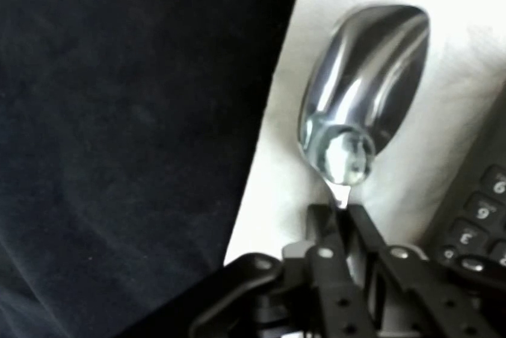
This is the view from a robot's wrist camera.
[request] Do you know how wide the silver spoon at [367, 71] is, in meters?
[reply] around 0.034 m
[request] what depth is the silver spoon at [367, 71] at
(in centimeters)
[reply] around 13.5 cm
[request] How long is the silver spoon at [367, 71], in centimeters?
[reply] around 5.8 cm
